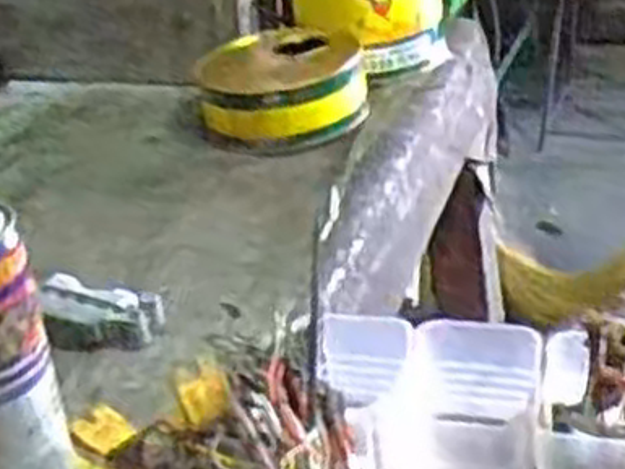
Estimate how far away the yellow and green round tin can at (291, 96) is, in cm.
115.5
